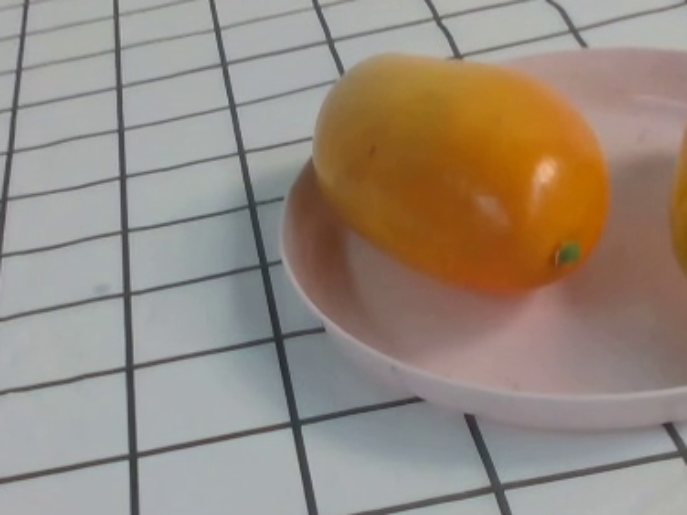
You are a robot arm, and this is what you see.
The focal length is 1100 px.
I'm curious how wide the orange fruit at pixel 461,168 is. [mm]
63
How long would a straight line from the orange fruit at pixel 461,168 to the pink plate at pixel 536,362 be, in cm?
5.7
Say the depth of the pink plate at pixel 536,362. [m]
0.307
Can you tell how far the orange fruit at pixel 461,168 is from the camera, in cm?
29.7
